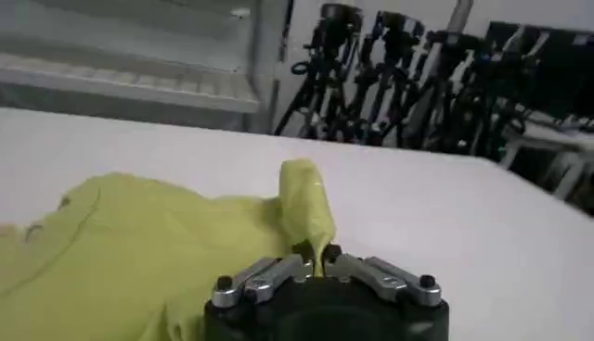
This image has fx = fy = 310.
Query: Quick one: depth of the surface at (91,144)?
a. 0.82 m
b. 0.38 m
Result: b. 0.38 m
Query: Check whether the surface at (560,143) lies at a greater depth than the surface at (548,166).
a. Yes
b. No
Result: b. No
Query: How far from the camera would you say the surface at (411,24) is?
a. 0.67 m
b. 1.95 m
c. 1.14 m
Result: c. 1.14 m
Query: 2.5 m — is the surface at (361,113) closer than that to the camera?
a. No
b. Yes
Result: b. Yes
